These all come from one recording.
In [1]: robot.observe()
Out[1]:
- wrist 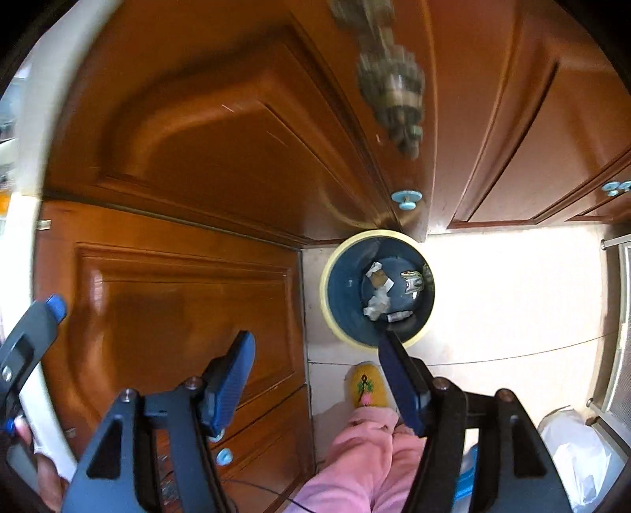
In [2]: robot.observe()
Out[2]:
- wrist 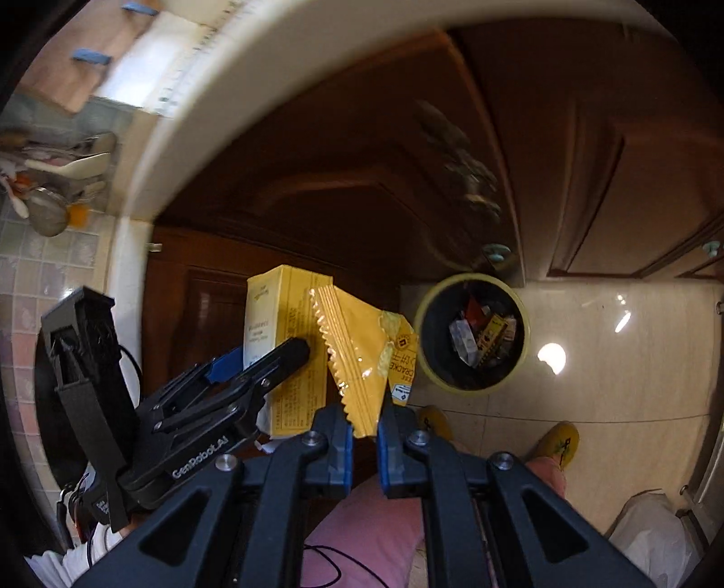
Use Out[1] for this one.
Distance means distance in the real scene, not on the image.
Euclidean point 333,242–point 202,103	54 cm
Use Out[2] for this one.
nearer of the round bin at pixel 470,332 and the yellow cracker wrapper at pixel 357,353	the yellow cracker wrapper
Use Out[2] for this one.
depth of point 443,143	13 cm
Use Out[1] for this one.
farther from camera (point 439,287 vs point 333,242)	point 333,242
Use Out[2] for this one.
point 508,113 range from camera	11 cm
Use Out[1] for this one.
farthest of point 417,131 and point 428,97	point 417,131
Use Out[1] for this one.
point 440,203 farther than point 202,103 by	22 cm
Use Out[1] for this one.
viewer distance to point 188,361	33 cm
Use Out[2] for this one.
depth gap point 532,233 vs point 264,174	10 cm
